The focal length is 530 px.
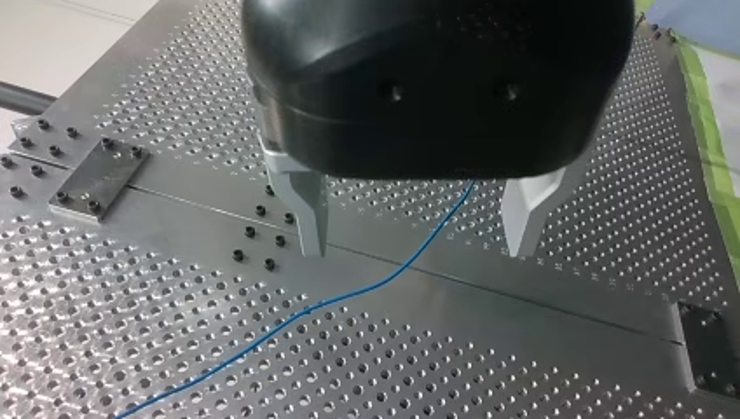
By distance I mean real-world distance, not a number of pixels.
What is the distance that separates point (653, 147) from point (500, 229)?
320 mm

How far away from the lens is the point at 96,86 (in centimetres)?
60.3

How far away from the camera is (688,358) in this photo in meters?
0.52

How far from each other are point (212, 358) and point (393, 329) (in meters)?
0.16

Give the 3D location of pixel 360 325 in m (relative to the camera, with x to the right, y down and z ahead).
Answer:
(-0.014, 0.089, 0.475)

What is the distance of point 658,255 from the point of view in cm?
60.8

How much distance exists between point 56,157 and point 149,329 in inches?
8.66

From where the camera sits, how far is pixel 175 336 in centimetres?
43.6

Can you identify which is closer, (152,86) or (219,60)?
(152,86)

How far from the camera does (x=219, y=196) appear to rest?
537mm

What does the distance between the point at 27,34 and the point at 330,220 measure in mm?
1678

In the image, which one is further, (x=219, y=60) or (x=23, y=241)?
(x=219, y=60)

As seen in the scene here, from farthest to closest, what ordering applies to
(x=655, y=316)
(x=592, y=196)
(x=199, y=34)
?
(x=199, y=34), (x=592, y=196), (x=655, y=316)

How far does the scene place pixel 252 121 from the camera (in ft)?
2.03

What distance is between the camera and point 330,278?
501 millimetres

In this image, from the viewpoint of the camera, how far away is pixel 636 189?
0.68 m

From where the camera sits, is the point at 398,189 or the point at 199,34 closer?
the point at 398,189

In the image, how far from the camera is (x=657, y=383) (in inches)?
19.66

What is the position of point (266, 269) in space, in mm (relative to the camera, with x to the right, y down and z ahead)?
(-102, 41, 493)

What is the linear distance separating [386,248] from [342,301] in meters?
0.08

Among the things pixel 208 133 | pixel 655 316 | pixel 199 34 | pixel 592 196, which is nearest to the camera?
pixel 655 316

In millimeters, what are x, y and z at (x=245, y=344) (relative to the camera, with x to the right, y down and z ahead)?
(-109, 99, 442)

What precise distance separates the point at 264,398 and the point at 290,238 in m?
0.16
